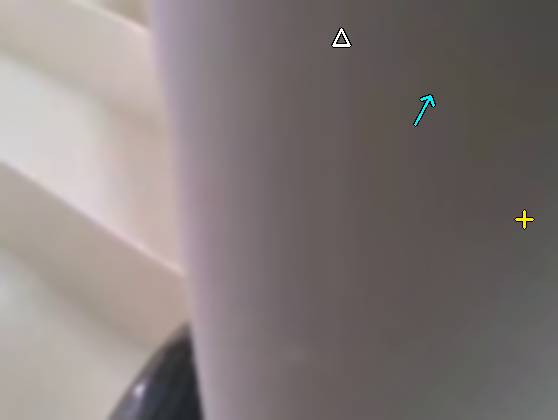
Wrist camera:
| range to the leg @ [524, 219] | 0.049 m |
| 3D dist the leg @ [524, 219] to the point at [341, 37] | 0.016 m |
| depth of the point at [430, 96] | 0.048 m |
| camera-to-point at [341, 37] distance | 0.048 m |
